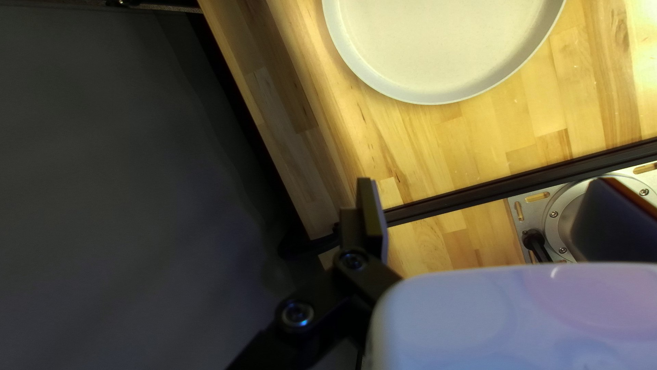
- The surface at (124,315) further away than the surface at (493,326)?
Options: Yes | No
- Yes
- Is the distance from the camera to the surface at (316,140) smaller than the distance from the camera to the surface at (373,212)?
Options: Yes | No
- No
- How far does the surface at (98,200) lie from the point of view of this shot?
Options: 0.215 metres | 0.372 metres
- 0.372 metres
